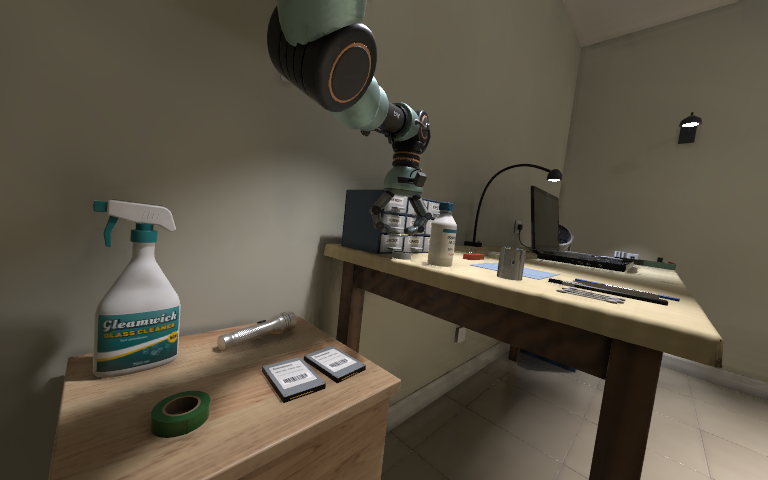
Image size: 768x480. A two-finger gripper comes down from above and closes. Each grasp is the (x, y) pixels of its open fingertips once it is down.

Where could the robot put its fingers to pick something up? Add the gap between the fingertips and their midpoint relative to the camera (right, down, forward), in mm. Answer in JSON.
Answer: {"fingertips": [[138, 427], [218, 407]], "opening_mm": 83, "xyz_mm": [-260, 227, 363]}

